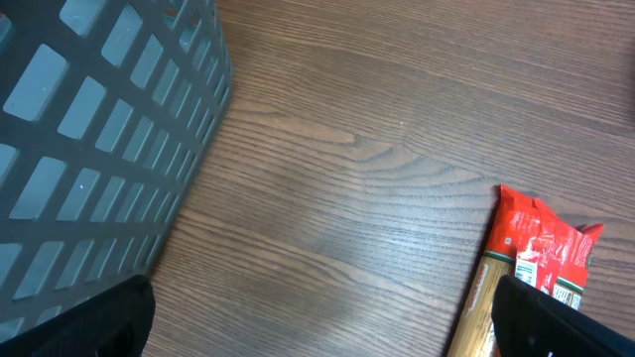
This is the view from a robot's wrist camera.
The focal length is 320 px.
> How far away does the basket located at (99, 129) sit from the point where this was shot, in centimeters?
14.9 centimeters
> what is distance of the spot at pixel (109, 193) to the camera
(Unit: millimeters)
174 millimeters
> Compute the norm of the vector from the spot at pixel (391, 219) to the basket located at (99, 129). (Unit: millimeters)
242 millimeters
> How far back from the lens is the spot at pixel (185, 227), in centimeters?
30.9 centimeters
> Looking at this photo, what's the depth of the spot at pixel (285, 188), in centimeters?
31.5 centimeters
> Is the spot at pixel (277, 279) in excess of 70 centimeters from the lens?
no
